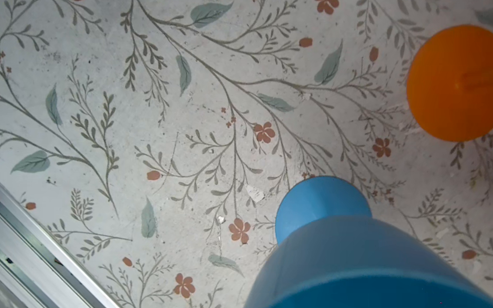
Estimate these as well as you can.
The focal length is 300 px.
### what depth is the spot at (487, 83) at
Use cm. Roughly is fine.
Its depth is about 20 centimeters.

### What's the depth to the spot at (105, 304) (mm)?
That's 254 millimeters.

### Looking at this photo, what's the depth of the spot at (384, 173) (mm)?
212 millimeters or so.

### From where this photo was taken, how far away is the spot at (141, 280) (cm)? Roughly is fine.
Estimated at 25 centimeters.

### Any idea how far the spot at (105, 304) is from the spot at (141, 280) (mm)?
38 millimeters or so.

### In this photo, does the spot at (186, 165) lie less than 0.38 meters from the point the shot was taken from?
yes

